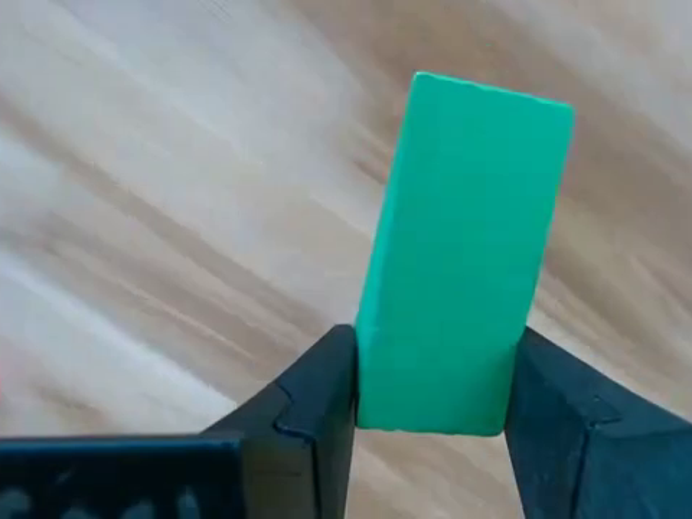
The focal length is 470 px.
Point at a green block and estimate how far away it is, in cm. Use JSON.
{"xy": [483, 136], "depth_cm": 8.0}
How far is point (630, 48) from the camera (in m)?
0.13
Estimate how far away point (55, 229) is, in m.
0.17
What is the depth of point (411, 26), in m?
0.14
